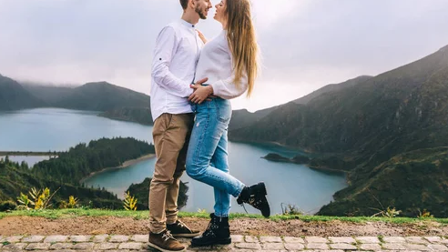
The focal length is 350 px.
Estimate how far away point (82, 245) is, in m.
4.234
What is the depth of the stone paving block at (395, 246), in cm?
427.7
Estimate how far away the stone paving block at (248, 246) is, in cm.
420.3
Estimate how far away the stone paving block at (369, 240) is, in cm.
450.8
